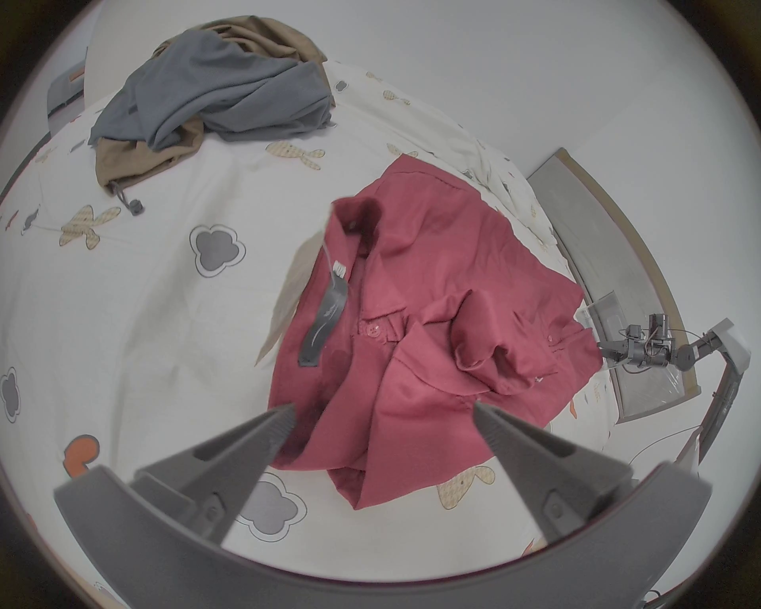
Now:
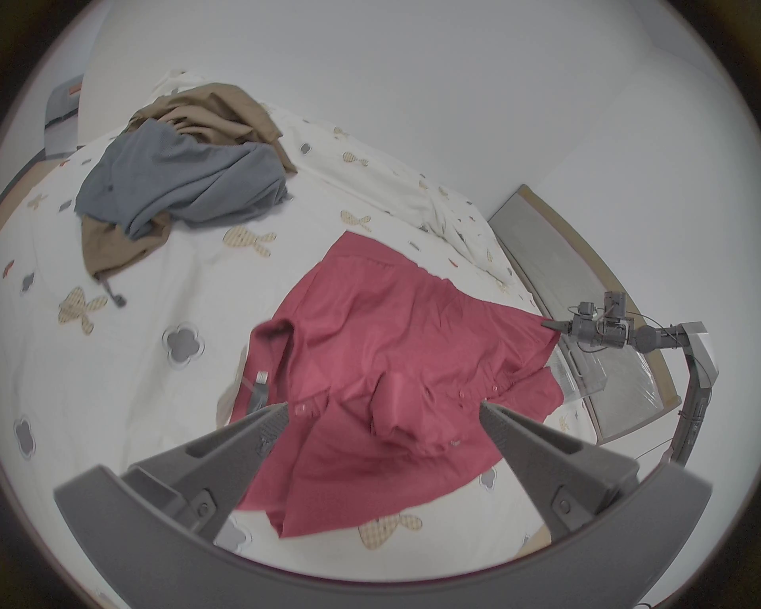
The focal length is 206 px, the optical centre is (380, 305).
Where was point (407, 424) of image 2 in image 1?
[510, 344]
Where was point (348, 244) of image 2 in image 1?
[410, 164]
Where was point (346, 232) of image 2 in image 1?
[403, 155]
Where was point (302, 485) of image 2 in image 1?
[389, 428]
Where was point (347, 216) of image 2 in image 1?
[393, 148]
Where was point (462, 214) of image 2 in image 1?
[502, 168]
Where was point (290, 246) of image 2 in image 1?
[341, 164]
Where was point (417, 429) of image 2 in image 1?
[515, 353]
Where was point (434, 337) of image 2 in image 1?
[496, 274]
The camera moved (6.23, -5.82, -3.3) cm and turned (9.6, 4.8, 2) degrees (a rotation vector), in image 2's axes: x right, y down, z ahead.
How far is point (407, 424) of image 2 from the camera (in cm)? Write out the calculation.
In image 1: (510, 344)
Lens distortion: too large to triangulate
Estimated depth ≈ 17.5 cm
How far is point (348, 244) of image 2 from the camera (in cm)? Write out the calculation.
In image 1: (410, 164)
Lens distortion: too large to triangulate
Estimated depth ≈ 32.0 cm
